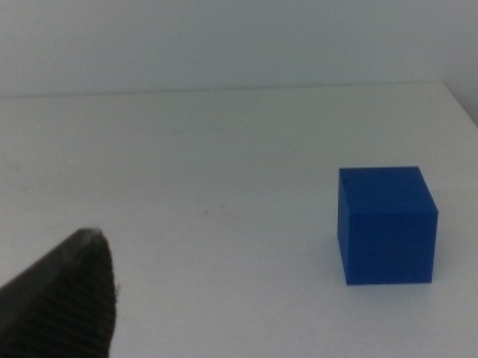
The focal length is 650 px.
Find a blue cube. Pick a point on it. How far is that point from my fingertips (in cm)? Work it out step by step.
Where the fingertips would meet: pixel (309, 277), depth ≈ 11.9 cm
Blue cube: pixel (386, 214), depth ≈ 36.0 cm
Ahead = object depth − fingertip depth = 36.0 − 11.9 = 24.1 cm
Right of the fingertips ≈ 5.7 cm
Down from the fingertips ≈ 3.0 cm
Straight-line distance = √(ahead² + right² + down²) = √(24.1² + 5.7² + 3.0²) = 24.9 cm
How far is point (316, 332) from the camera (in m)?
0.349
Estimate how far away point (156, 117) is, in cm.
60.9
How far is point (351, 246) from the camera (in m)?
0.369
